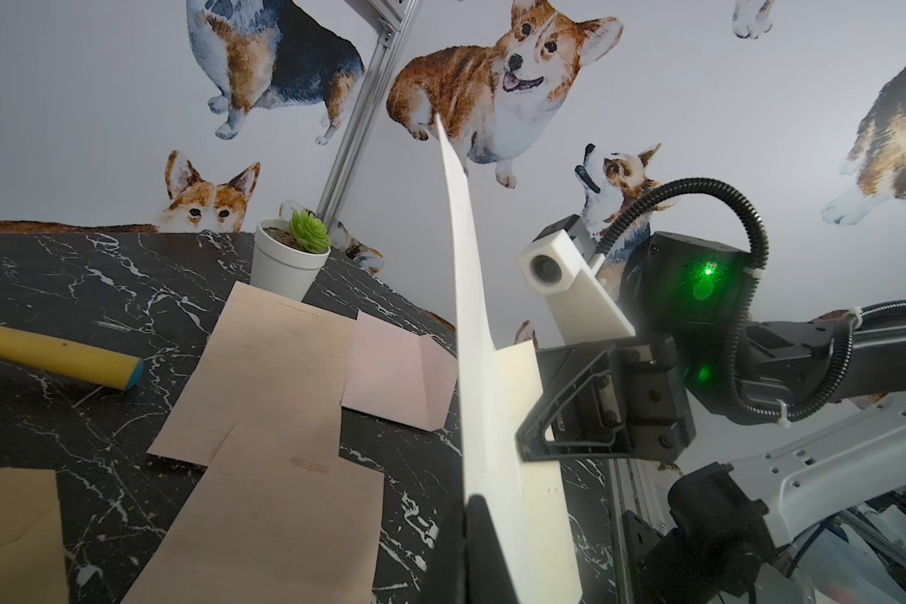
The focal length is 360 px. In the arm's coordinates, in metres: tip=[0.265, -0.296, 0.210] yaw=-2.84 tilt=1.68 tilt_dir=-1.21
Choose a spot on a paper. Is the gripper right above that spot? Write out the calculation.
Paper: pixel (402, 372)
Spot straight below the gripper: (468, 514)
Offset right in the image ≈ 0.000 m
Offset up in the image ≈ 0.379 m
Image right, in the arm's axes = (cos(yaw), sin(yaw)) = (cos(-2.84), sin(-2.84)) = (-0.955, -0.297)
Image up, in the arm's axes = (-sin(yaw), cos(yaw)) = (0.297, -0.955)
Move = offset right * image right + offset up * image up = 0.000 * (-0.955, -0.297) + 0.379 * (0.297, -0.955) = (0.113, -0.362) m
New position = tip + move = (0.265, -0.296) + (0.113, -0.362) = (0.378, -0.658) m
Distance to move = sqrt(0.113^2 + (-0.362)^2) = 0.379 m
Lined up (within 0.02 m)? 0.379 >= 0.02, so no
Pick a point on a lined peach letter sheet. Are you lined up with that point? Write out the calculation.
Lined peach letter sheet: pixel (263, 561)
Spot straight below the gripper: (468, 514)
Offset right in the image ≈ -0.049 m
Offset up in the image ≈ 0.103 m, ignoring height (the point only appears below the landing spot because of the viewpoint)
Image right, in the arm's axes = (cos(yaw), sin(yaw)) = (cos(-2.84), sin(-2.84)) = (-0.955, -0.297)
Image up, in the arm's axes = (-sin(yaw), cos(yaw)) = (0.297, -0.955)
Move = offset right * image right + offset up * image up = -0.049 * (-0.955, -0.297) + 0.103 * (0.297, -0.955) = (0.077, -0.084) m
New position = tip + move = (0.265, -0.296) + (0.077, -0.084) = (0.342, -0.380) m
Distance to move = sqrt(0.077^2 + (-0.084)^2) = 0.114 m
Lined up (within 0.02 m)? 0.114 >= 0.02, so no
